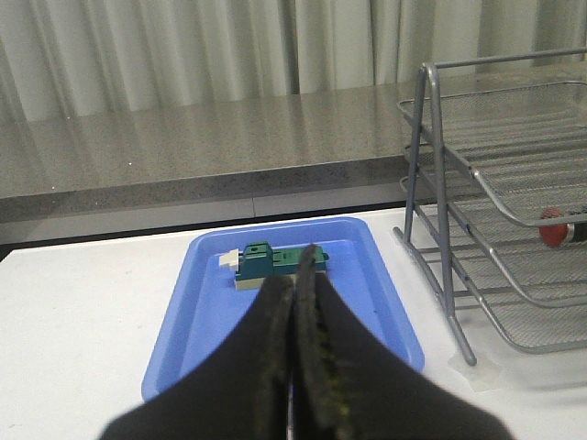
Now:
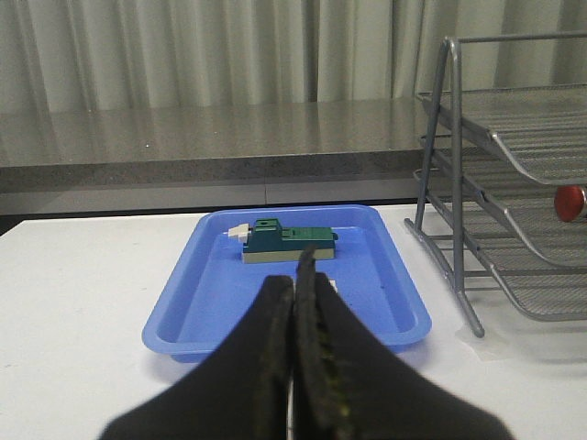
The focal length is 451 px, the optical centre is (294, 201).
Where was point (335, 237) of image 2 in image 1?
[325, 258]
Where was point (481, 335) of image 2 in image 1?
[474, 364]
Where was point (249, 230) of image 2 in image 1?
[240, 255]
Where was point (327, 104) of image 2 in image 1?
[310, 96]
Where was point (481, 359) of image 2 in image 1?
[474, 389]
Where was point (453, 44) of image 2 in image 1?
[430, 71]
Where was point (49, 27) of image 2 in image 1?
[17, 35]
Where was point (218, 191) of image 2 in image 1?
[206, 207]
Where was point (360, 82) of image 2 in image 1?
[343, 72]
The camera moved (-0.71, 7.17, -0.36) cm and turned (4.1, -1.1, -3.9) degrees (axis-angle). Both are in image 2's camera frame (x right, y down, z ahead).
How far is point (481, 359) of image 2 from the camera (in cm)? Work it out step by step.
In image 1: (474, 389)
Lens distortion: small
With the camera's turn undone = (474, 389) rotated by (-4.1, 1.1, 3.9) degrees = (476, 443)
Parallax in y = 443 − 359 = 84 px
Pixels from centre = 443 − 201 = 242 px
Depth = (focal length × move down − pixels from centre × move ahead) / parallax = (451 × 7.17 − 242 × (-0.36)) / 84 = (3233.67 − (-87.12)) / 84 = 3320.79 / 84 = 39.5 cm
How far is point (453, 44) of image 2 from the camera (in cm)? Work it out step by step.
In image 1: (430, 71)
Lens distortion: small
With the camera's turn undone = (430, 71) rotated by (-4.1, 1.1, 3.9) degrees = (444, 114)
Parallax in y = 114 − 44 = 70 px
Pixels from centre = 114 − 201 = -87 px
Depth = (focal length × move down − pixels from centre × move ahead) / parallax = (451 × 7.17 − (-87) × (-0.36)) / 70 = (3233.67 − 31.32) / 70 = 3202.35 / 70 = 45.7 cm
